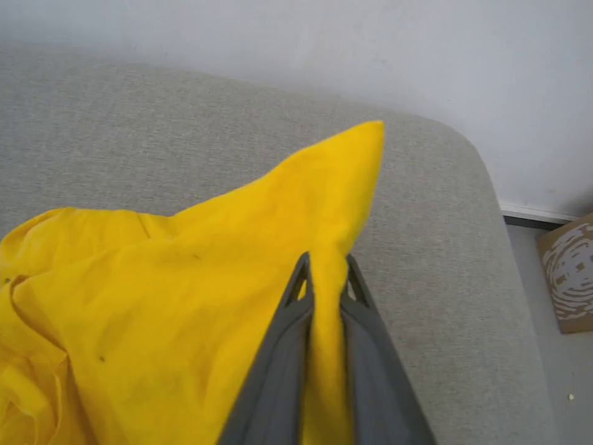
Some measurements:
| the spot at pixel (565, 190) vs the spot at pixel (359, 40) farther | The spot at pixel (565, 190) |
| the spot at pixel (57, 164) range from camera | 24 centimeters |
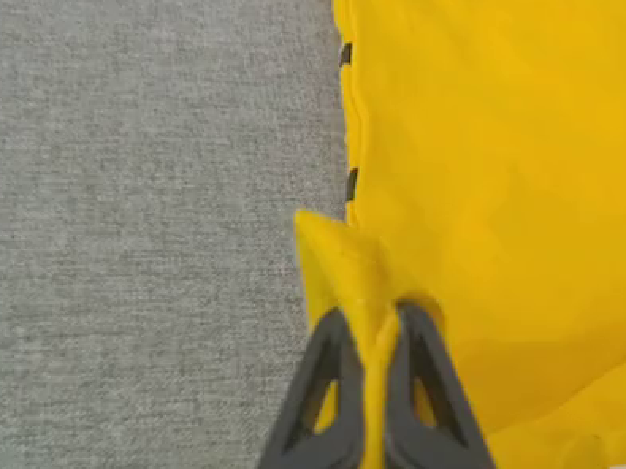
| the spot at pixel (229, 251) vs the spot at pixel (366, 57) farther | The spot at pixel (366, 57) |
| the spot at pixel (346, 133) range from camera | 20 centimeters |
